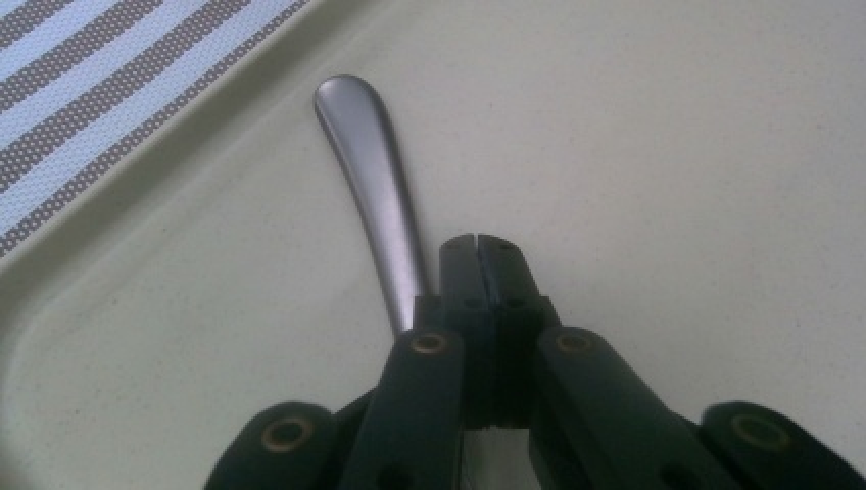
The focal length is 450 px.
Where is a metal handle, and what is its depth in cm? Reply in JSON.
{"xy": [350, 107], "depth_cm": 12.7}
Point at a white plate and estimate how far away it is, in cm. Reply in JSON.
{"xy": [630, 133], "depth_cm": 12.7}
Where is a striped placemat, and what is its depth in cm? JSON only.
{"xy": [109, 62], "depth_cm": 14.0}
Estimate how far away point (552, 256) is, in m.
0.118
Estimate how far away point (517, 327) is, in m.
0.076
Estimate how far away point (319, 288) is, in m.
0.116
